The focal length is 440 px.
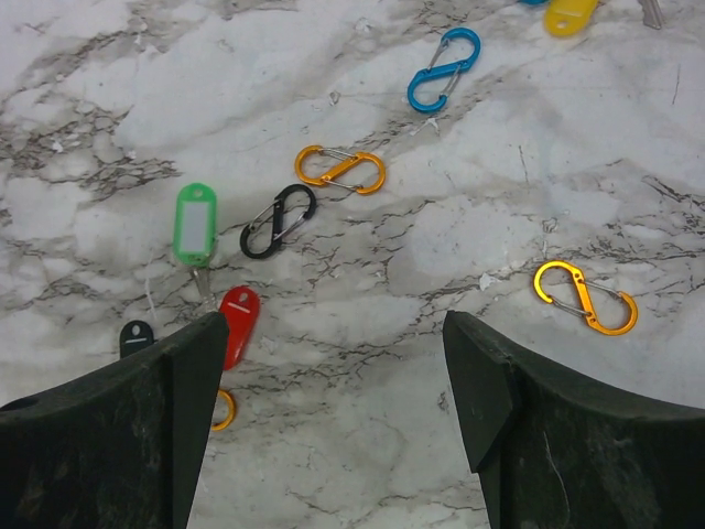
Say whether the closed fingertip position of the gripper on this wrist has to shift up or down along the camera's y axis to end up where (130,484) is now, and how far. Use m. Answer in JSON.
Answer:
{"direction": "down", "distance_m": 0.024}

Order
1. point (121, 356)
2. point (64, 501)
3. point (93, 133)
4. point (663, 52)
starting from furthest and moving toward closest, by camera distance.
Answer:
point (93, 133) → point (121, 356) → point (663, 52) → point (64, 501)

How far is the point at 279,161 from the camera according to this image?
25.0cm

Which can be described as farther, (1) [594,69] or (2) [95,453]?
(1) [594,69]

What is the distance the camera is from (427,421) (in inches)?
8.79

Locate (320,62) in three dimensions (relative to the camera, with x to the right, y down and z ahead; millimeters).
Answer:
(-20, -119, 252)

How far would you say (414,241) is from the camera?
0.764 feet

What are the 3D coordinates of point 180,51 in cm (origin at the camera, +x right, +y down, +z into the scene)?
(-10.9, -13.5, 26.9)

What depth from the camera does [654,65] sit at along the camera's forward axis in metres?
0.22

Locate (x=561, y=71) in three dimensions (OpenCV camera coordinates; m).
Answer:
(0.109, -0.103, 0.227)

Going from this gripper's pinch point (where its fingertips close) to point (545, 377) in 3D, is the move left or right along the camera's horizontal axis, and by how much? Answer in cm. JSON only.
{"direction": "right", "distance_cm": 4.5}

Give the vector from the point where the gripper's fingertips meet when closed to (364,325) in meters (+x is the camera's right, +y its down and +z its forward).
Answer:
(0.012, 0.013, 0.084)

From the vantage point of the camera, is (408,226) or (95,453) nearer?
(95,453)

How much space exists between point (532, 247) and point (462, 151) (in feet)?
0.21

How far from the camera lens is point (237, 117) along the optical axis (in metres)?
0.26

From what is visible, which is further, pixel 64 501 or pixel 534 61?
pixel 534 61

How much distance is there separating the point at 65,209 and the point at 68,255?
2.9cm

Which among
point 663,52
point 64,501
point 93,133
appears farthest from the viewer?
point 93,133

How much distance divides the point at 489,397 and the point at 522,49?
206 mm

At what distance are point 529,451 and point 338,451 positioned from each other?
16.8 centimetres

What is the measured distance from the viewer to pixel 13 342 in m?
0.27

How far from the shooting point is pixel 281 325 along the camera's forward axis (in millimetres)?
241

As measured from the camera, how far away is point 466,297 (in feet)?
0.74

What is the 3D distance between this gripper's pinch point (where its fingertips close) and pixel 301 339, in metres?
0.10

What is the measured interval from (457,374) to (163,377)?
82mm

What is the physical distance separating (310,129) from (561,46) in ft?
0.47

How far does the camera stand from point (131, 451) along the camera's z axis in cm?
8.3
